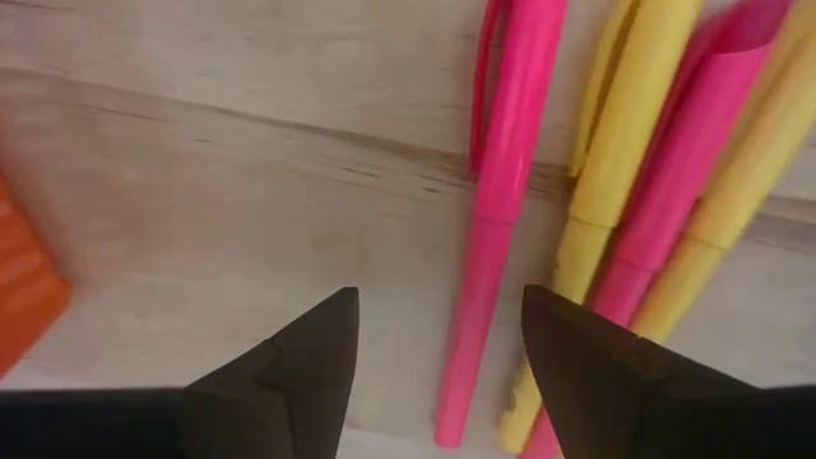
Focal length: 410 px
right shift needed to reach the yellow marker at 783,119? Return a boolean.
true
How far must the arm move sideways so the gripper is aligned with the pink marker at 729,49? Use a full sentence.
To be in line with the pink marker at 729,49, the fingertips should slide 55 millimeters right.
